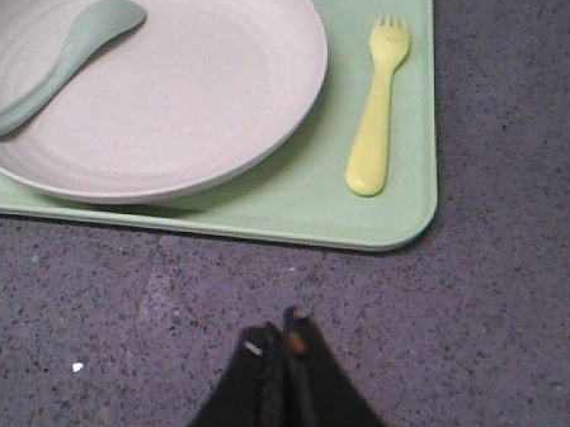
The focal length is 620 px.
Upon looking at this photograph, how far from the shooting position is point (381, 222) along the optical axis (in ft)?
1.105

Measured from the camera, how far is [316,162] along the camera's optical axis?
1.189ft

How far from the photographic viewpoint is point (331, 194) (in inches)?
13.74

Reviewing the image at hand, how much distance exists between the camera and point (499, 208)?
34.8cm

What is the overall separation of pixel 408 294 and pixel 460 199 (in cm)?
6.9

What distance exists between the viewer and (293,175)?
35.7 cm

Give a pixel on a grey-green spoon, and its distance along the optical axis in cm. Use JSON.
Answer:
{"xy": [64, 62], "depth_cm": 39.4}

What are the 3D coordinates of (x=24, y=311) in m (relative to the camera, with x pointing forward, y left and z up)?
(0.309, 0.129, -0.048)

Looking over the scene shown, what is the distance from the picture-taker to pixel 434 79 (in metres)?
0.408

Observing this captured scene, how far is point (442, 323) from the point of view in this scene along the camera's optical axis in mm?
308

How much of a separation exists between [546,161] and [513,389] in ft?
0.468

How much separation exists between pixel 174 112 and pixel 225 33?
0.079m

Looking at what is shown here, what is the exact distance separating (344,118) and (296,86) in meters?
0.036

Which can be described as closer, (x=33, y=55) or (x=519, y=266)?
(x=519, y=266)

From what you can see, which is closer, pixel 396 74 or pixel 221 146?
pixel 221 146

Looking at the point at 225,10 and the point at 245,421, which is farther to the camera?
the point at 225,10

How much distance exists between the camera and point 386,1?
449mm

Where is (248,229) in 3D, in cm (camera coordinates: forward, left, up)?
(32.1, 1.9, -0.8)

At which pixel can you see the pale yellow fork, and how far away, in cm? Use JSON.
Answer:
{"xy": [376, 122], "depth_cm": 37.3}
